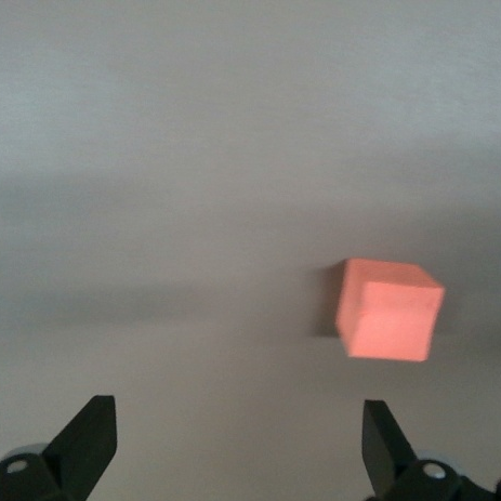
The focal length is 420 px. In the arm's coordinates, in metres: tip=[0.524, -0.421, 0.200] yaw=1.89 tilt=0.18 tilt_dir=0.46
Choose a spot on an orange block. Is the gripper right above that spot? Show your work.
Orange block: at (391, 300)
Spot straight below the gripper: (248, 275)
Offset right in the picture ≈ 0.106 m
Offset up in the picture ≈ -0.004 m
Picture right, in the arm's axes = (cos(yaw), sin(yaw)) = (cos(1.89), sin(1.89)) = (-0.314, 0.949)
Picture up, in the arm's axes = (-sin(yaw), cos(yaw)) = (-0.949, -0.314)
Move = offset right × picture right + offset up × picture up = 0.106 × (-0.314, 0.949) + (-0.004) × (-0.949, -0.314) = (-0.029, 0.102) m
Target = tip + move = (0.524, -0.421) + (-0.029, 0.102) = (0.495, -0.319) m
Distance to move = √((-0.029)² + 0.102²) = 0.106 m
Lined up (within 0.02 m)? 0.106 ≥ 0.02, so no
